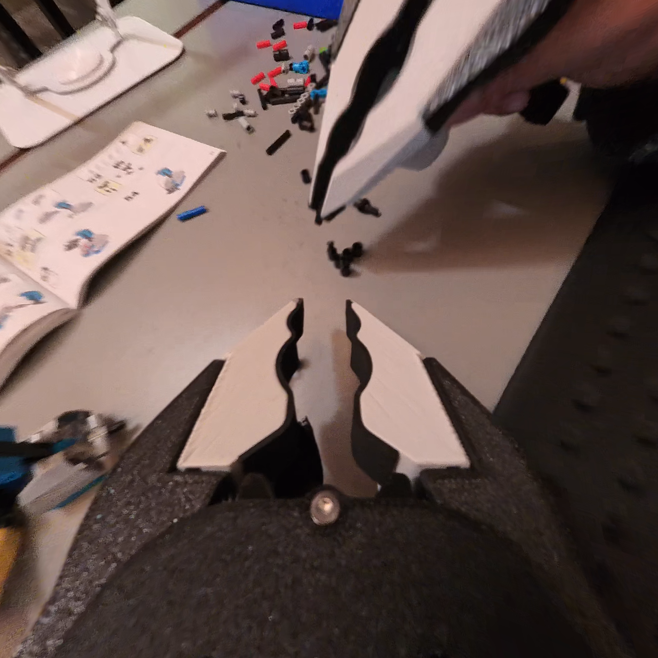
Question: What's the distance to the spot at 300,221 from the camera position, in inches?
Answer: 8.5 in.

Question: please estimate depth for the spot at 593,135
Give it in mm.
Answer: 190 mm.

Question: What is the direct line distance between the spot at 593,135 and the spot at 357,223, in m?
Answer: 0.170 m.

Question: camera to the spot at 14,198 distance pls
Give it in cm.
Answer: 27.2 cm.

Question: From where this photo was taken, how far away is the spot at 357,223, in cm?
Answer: 20.8 cm.

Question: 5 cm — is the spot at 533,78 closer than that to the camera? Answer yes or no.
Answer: No.

